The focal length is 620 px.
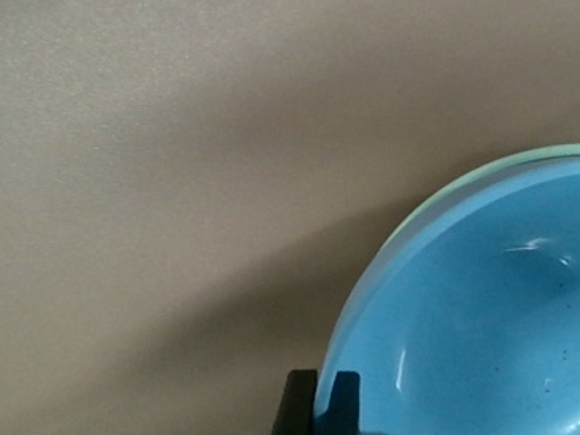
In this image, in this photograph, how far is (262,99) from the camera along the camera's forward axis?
0.20 meters

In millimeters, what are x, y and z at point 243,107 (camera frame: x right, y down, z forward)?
(-15, -37, 205)

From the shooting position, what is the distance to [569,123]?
8.15 inches

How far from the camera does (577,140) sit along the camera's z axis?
20.8 centimetres

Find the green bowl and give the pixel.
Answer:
[545,156]

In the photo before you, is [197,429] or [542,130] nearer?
[542,130]

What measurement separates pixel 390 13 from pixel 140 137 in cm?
9.2

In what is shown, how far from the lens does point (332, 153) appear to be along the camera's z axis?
0.21 m

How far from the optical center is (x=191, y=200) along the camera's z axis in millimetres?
212

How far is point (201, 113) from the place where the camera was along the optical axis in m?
0.20

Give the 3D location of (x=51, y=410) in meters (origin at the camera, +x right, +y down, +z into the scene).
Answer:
(-0.082, 0.067, 0.230)

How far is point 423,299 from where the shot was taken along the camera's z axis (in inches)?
7.13

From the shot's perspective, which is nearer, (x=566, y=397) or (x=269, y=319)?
(x=566, y=397)

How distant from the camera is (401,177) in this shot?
21.1cm

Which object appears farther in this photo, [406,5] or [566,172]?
[406,5]

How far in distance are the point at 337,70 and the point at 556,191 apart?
0.08m

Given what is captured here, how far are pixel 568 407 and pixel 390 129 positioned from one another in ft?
0.34

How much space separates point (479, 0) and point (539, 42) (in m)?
0.03
